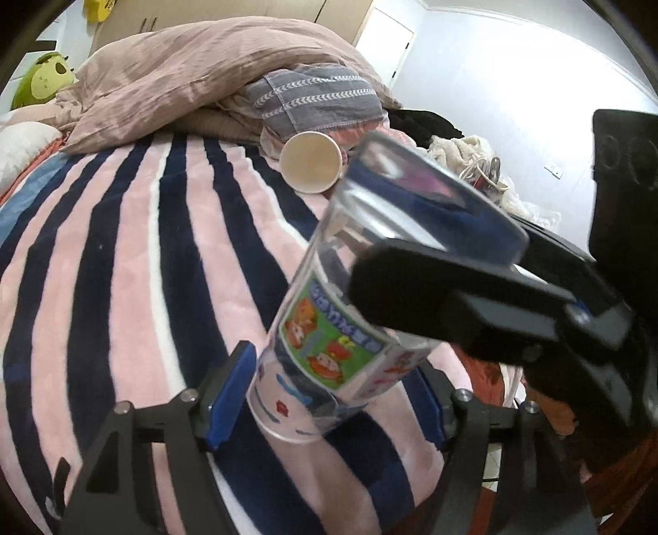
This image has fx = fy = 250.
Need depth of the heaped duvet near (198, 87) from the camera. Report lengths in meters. 0.310 m.
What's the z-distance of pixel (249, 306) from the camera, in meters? 0.171 m.
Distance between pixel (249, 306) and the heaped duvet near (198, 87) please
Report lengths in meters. 0.430 m.
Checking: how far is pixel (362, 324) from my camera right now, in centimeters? 6.4 cm.
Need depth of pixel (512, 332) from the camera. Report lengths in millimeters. 33 mm.
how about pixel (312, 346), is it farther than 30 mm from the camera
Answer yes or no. Yes.
